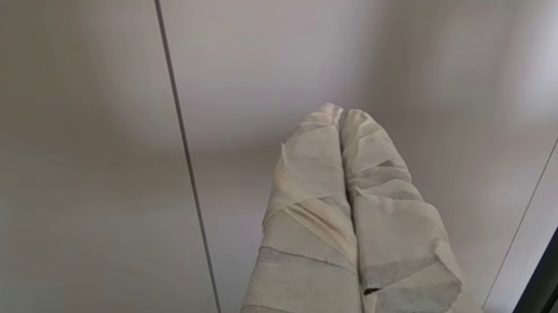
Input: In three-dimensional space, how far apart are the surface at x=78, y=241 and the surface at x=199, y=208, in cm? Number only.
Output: 16.3
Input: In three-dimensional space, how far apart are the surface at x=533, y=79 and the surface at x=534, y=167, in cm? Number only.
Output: 16.7
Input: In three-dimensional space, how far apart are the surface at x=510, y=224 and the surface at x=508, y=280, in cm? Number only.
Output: 17.9
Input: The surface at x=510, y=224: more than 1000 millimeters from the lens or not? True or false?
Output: false
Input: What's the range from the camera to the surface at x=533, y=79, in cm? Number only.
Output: 64.8
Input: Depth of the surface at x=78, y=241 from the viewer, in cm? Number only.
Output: 74.1
